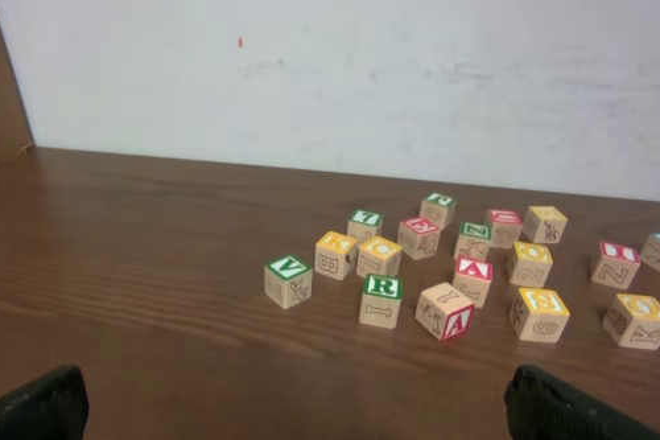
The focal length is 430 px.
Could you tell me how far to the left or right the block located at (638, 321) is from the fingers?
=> 0.260 m to the right
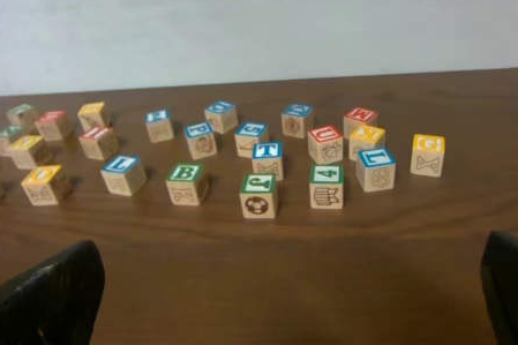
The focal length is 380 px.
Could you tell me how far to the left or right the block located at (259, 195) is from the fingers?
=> 0.024 m to the left
